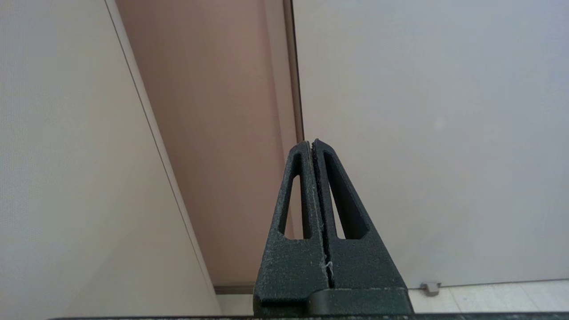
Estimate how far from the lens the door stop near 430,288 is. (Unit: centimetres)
about 78.1 centimetres
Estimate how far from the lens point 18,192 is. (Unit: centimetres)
about 27.7 centimetres
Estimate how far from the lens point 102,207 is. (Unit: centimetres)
about 38.2 centimetres
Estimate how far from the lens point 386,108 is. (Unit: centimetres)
about 57.2 centimetres
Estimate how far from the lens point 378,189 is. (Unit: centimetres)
about 66.6 centimetres
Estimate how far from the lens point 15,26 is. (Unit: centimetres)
about 29.0 centimetres
